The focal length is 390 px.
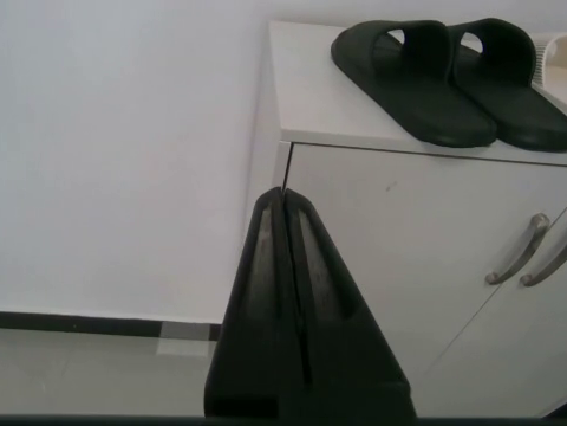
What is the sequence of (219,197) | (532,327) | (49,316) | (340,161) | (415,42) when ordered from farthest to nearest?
1. (49,316)
2. (219,197)
3. (532,327)
4. (415,42)
5. (340,161)

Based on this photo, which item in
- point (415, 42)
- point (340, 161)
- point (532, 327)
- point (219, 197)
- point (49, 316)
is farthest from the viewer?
point (49, 316)

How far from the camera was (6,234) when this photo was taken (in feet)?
2.016

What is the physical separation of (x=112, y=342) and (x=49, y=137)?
18.78 inches

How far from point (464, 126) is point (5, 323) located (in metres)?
0.902

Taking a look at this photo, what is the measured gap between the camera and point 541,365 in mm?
505

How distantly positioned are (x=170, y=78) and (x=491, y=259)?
408 millimetres

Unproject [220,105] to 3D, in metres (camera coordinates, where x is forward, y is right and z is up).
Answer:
(0.503, -0.085, 0.141)

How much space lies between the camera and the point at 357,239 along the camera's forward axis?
12.51 inches

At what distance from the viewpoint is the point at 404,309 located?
0.395 metres

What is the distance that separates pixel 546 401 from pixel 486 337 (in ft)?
0.794

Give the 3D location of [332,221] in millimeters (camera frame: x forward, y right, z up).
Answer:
(301, 36, -6)

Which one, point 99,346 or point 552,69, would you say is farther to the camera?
point 99,346

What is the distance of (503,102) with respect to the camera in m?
0.302

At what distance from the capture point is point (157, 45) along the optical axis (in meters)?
0.455

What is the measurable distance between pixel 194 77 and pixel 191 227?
249 millimetres

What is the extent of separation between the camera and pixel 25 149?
1.705ft

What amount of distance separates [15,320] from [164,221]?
0.433m

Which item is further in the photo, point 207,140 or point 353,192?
point 207,140

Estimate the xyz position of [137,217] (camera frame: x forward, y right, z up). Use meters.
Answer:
(0.611, -0.239, -0.006)

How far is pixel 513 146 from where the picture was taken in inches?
11.01

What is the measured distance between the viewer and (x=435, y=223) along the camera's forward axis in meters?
0.315

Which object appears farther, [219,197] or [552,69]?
[219,197]
